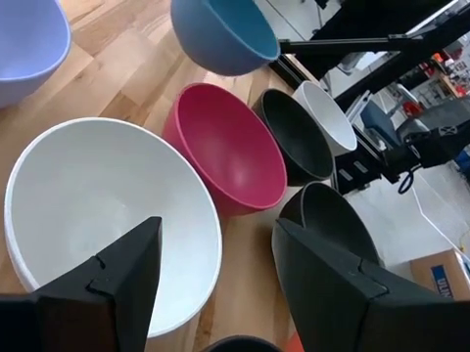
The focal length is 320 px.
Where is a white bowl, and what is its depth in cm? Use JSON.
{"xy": [99, 177], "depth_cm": 25.8}
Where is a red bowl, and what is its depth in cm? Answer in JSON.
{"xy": [216, 132], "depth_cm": 40.1}
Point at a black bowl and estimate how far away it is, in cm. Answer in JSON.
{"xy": [293, 126], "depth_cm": 51.3}
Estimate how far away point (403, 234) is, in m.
3.328
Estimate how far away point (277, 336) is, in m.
0.339
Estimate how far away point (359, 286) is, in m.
0.061
